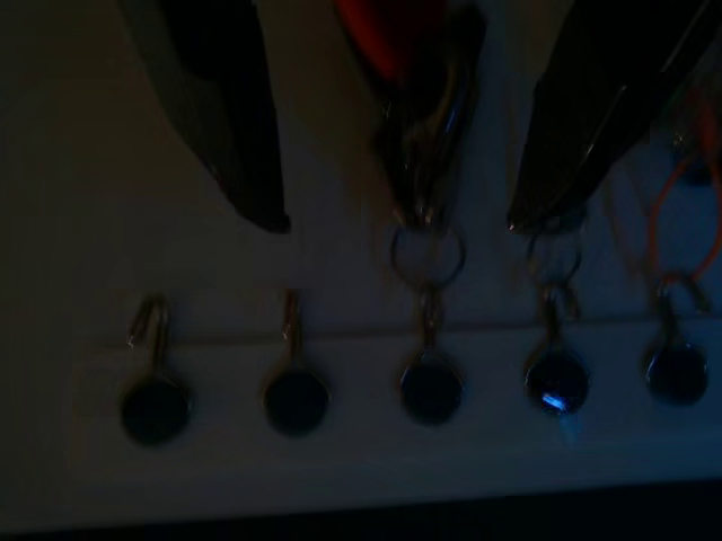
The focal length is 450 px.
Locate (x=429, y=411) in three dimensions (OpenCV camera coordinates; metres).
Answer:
(0.022, 0.043, 0.140)

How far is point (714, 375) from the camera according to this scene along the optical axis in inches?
5.76

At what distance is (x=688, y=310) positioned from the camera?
14.8 cm

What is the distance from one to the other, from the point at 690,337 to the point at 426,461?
9.8 cm

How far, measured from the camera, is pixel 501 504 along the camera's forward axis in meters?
0.139

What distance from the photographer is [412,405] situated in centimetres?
13.9

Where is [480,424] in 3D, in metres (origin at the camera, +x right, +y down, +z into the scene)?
(0.038, 0.047, 0.142)

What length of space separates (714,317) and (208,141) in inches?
6.57

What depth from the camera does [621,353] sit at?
5.74 inches

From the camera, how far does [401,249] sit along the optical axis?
0.475 feet

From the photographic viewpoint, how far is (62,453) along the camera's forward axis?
0.133 metres

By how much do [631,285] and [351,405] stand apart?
10.1 cm

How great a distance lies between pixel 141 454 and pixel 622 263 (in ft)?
0.545

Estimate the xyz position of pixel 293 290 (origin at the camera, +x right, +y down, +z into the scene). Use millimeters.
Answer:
(-21, 4, 142)

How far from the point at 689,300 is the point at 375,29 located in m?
0.135

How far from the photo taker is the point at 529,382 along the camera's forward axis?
14.3 cm

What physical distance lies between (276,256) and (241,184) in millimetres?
59

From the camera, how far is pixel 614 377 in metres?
0.145
